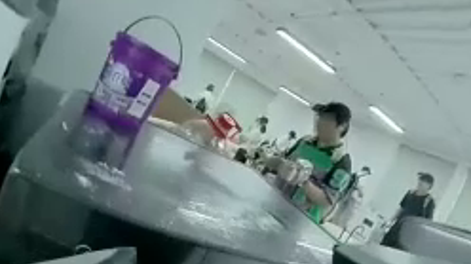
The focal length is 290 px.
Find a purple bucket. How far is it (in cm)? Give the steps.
Position in the image: (137, 73)
Opposite edges: (108, 56), (164, 89)
Size in pixels = sqrt((164 - 108)**2 + (89 - 56)**2) = 65 px
Actual size ~ 13.3 cm
Distance = focal length * actual size / size in pixels = 290 * 13.3 / 65 = 59.3 cm
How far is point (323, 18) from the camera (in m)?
3.425
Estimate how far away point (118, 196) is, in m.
0.273
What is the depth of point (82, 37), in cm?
143.7
